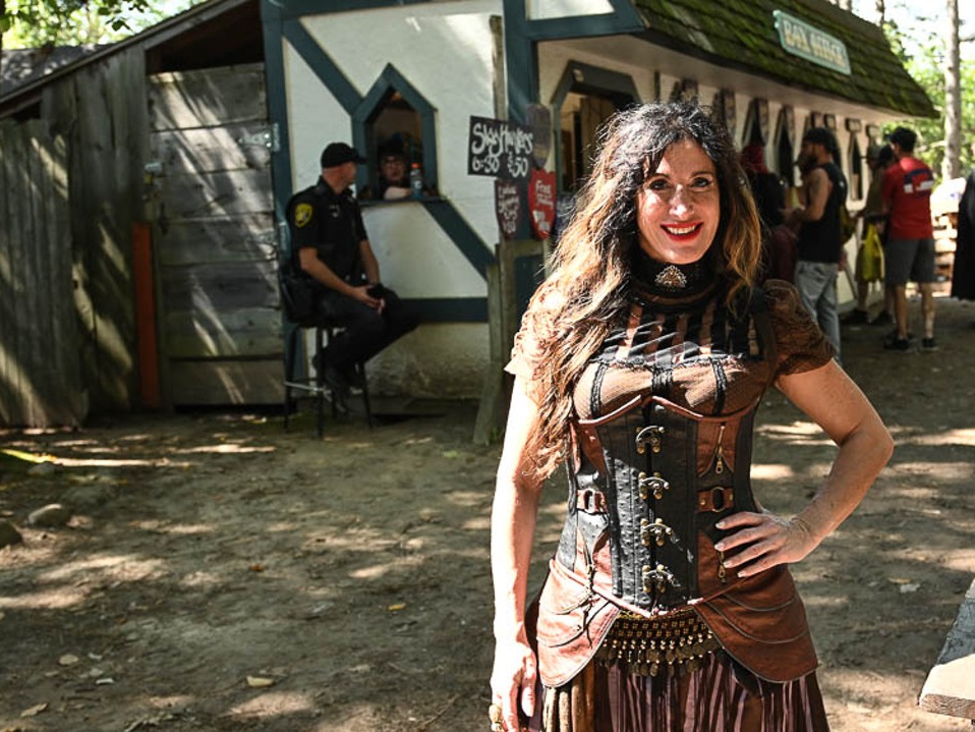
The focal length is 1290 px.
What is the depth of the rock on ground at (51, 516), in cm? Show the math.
Edge pixels: (26, 517), (71, 515)
Real span ≈ 22.8 cm
Span in the image = √((71 - 26)² + (517 - 515)²) = 45 px
Depth = focal length × real span / span in the image = 1290 × 22.8 / 45 = 653.6 cm
